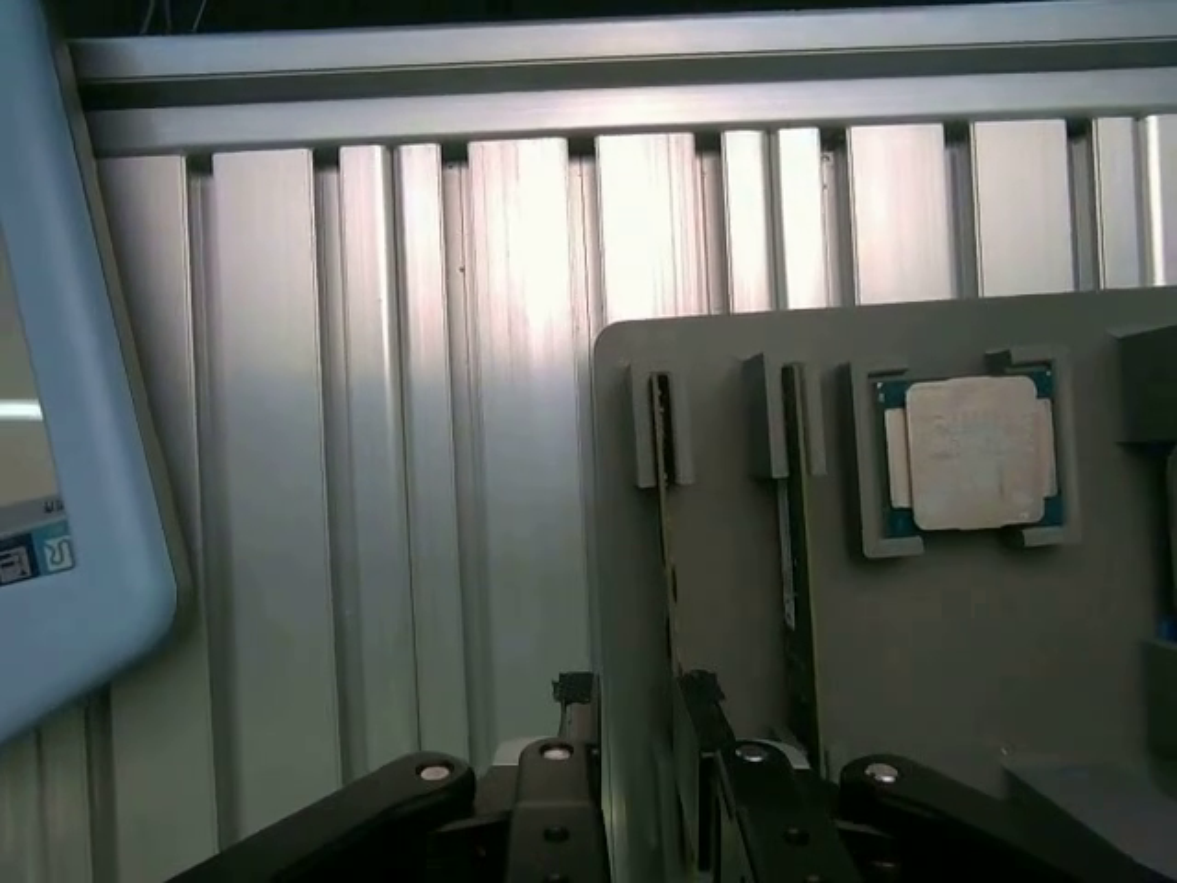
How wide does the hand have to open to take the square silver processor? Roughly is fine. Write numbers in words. five centimetres
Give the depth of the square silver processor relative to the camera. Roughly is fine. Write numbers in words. twenty-one centimetres
